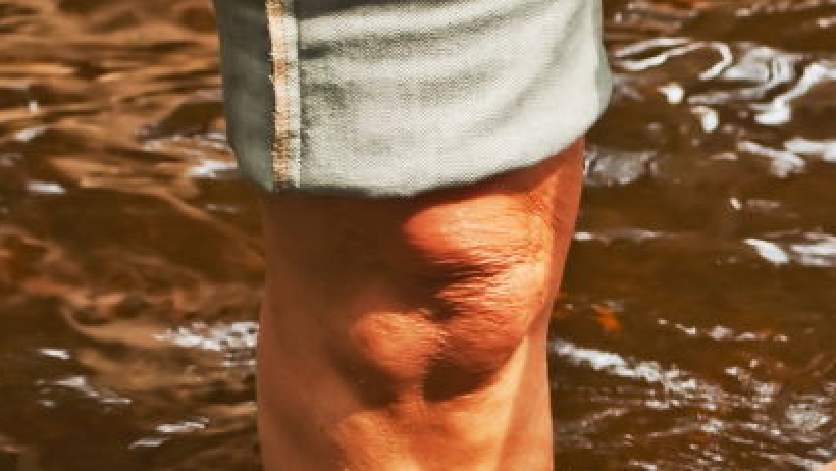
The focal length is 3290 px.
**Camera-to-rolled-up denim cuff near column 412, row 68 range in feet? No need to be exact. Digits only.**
5

